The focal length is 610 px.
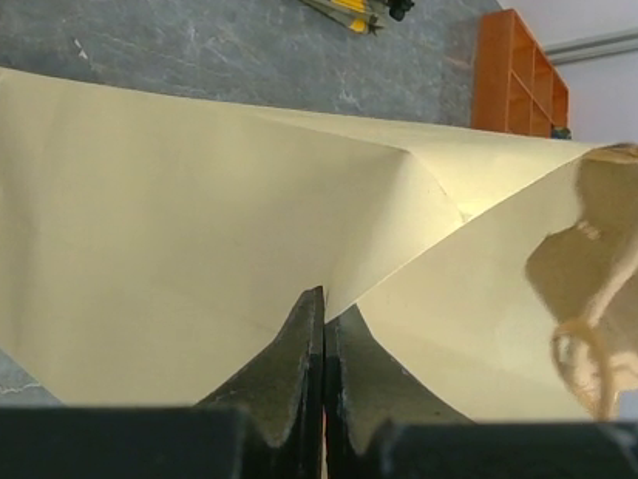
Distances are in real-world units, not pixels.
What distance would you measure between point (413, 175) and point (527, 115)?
2.521 feet

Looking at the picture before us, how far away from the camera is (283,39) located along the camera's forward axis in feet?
1.656

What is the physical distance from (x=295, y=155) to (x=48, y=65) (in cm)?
25.2

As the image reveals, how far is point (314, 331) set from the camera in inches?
4.42

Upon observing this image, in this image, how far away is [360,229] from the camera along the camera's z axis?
5.53 inches

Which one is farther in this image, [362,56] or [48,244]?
[362,56]

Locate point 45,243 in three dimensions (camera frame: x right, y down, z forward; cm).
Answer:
(-10.2, 0.1, 22.7)

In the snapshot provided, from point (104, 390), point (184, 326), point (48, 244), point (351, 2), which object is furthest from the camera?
point (351, 2)

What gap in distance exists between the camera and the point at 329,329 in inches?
4.50

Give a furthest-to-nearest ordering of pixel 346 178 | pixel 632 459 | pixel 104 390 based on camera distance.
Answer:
1. pixel 104 390
2. pixel 346 178
3. pixel 632 459

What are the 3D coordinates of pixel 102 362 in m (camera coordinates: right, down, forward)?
(-0.072, 0.041, 0.205)

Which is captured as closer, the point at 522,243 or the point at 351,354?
the point at 351,354

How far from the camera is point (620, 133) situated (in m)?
0.928

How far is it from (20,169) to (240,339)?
13.3 centimetres

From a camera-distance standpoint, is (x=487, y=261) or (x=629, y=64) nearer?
(x=487, y=261)

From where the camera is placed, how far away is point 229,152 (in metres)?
0.171

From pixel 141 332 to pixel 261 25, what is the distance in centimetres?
35.5

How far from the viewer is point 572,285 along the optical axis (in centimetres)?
23.4

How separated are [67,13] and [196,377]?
0.897ft

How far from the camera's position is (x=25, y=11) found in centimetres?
33.5

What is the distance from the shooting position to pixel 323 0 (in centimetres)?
52.2

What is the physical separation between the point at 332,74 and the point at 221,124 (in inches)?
15.89

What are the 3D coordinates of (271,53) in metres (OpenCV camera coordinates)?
(-0.039, -0.152, 0.492)
